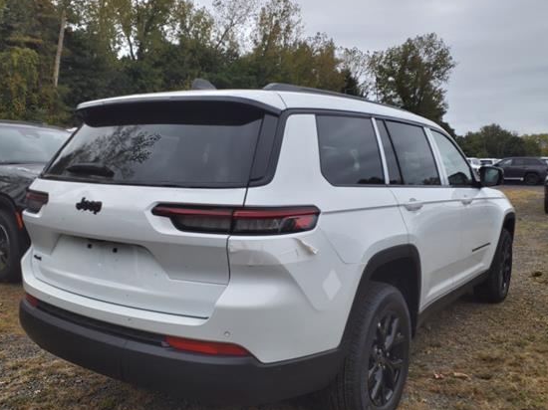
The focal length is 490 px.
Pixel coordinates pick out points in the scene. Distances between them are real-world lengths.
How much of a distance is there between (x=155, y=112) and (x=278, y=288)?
1098 millimetres

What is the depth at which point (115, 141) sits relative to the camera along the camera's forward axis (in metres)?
2.54

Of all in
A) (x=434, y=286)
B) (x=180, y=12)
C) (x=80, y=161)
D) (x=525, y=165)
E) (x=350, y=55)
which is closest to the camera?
(x=80, y=161)

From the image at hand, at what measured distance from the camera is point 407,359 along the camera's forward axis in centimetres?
287

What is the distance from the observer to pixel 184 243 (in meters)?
2.02

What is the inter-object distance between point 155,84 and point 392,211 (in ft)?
108

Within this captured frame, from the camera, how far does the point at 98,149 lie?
8.50 feet

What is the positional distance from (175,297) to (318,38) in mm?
45367

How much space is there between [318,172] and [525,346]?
8.73ft

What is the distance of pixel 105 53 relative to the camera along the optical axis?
96.9 feet

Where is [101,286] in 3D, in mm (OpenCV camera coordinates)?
(-812, 382, 2321)

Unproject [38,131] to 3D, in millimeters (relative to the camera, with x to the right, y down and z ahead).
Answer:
(-2979, -924, 6298)

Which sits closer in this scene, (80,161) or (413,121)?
(80,161)

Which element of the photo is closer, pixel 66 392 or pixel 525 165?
pixel 66 392

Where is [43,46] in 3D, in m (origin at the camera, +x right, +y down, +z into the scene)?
(-11.69, -8.05, 25.34)

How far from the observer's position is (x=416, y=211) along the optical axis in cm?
299

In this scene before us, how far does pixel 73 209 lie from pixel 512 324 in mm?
3798

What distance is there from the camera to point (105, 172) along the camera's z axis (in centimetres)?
243

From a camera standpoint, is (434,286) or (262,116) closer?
(262,116)

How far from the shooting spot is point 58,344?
7.98ft

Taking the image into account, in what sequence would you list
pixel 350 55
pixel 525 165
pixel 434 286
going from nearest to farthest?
1. pixel 434 286
2. pixel 525 165
3. pixel 350 55

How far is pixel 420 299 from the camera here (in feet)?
10.1

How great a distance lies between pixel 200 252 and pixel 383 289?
43.6 inches
